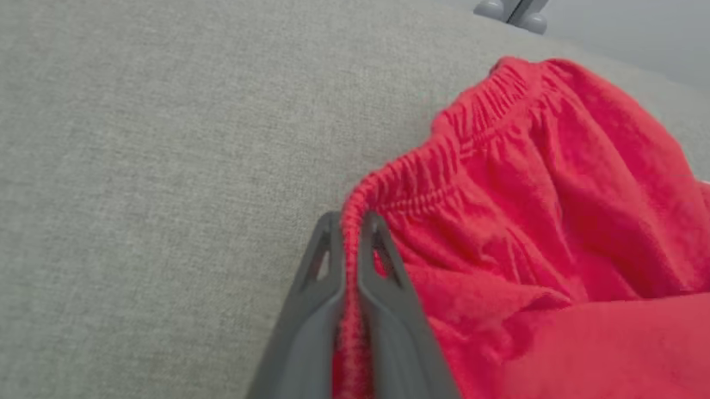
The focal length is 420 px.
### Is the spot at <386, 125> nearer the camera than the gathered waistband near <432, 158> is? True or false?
False.

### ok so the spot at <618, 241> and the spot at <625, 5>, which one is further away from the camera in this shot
The spot at <625, 5>.

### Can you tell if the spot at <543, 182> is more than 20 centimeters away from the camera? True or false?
False.

